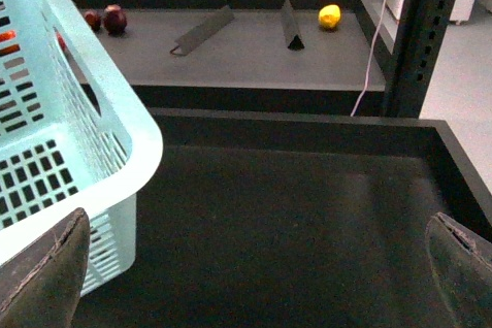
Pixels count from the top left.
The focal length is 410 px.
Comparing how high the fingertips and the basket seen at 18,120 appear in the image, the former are lower.
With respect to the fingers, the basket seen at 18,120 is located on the left.
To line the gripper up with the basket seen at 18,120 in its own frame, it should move 24.2cm left and 14.8cm down.
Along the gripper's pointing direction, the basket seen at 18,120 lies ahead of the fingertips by 33.0cm.
